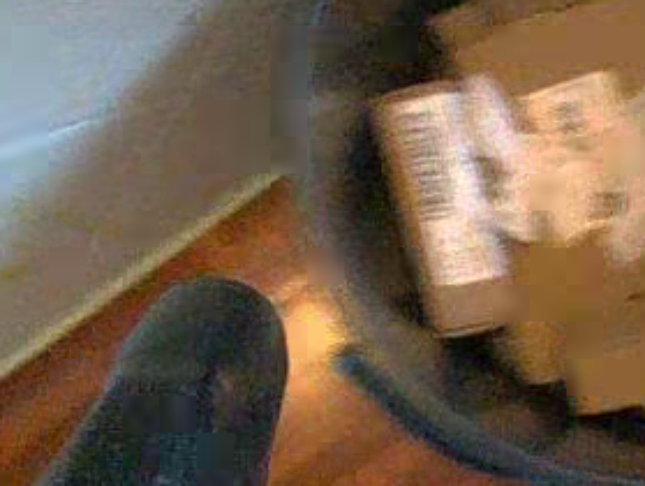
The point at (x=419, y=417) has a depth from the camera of 13.8 inches.
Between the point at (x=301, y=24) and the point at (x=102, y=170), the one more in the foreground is the point at (x=301, y=24).
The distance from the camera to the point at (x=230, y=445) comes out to 3.0 inches.
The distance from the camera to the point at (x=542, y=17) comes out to 18.2 inches.
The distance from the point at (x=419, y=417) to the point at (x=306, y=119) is 4.8 inches.
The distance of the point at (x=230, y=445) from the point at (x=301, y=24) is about 12.0 inches.
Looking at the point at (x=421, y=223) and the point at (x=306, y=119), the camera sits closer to the point at (x=306, y=119).
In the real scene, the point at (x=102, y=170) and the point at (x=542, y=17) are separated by 9.0 inches, point to point.
